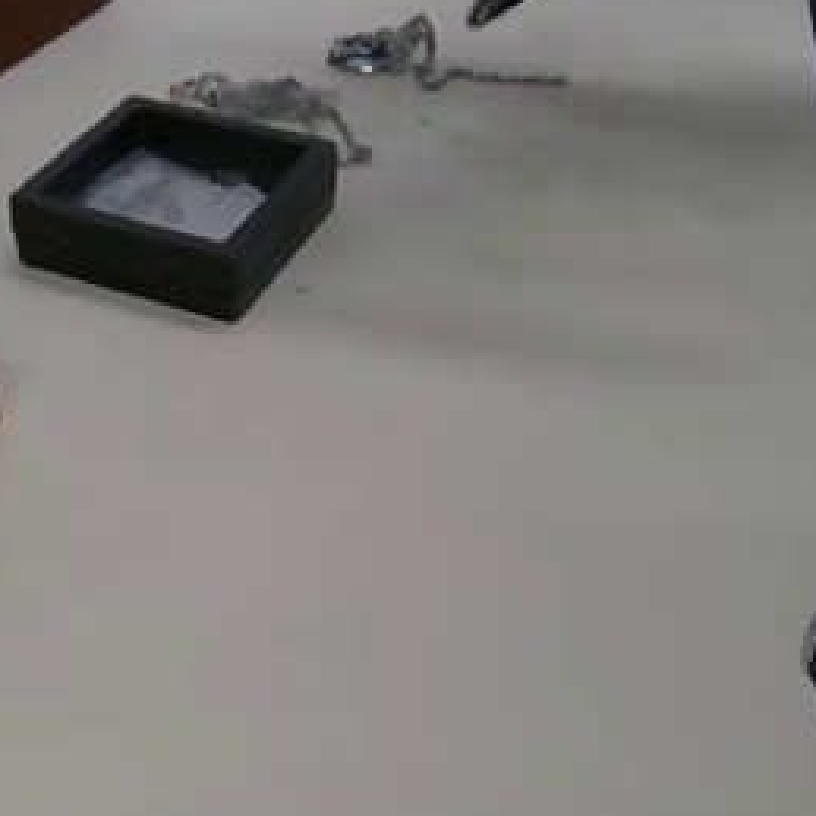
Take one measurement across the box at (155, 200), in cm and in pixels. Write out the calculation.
True size ~ 7.4 cm
Opposite edges: (41, 172), (307, 238)
Size in the image = sqrt((307 - 41)**2 + (238 - 172)**2) = 274 px
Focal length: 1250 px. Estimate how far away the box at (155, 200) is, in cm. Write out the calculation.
Depth = focal length * true size / size in the image = 1250 * 7.4 / 274 = 33.8 cm
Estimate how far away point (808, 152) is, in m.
0.39
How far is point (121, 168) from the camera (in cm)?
36.3
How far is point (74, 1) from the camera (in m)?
0.45
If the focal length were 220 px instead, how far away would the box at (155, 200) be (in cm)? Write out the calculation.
Depth = focal length * true size / size in the image = 220 * 7.4 / 274 = 5.9 cm
